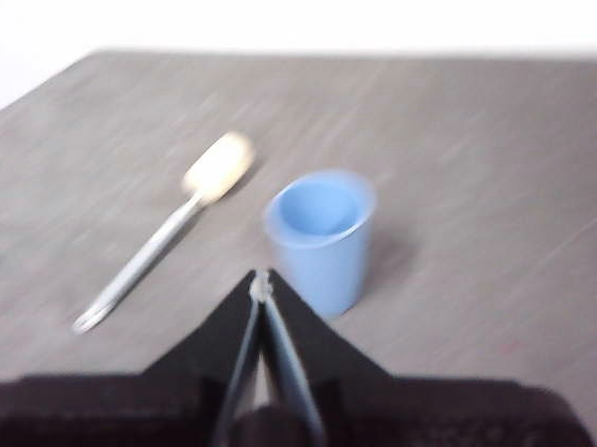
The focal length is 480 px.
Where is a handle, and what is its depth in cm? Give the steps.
Pixel: (133, 270)
Edges: (79, 332), (199, 198)
Size in the image = sqrt((199 - 79)**2 + (332 - 198)**2) = 180 px
Actual size ~ 19.5 cm
Depth = focal length * actual size / size in the image = 480 * 19.5 / 180 = 52.0 cm
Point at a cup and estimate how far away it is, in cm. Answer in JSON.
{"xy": [316, 222], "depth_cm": 44.0}
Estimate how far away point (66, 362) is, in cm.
44.7
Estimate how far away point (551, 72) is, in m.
0.677
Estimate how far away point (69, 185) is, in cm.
67.7
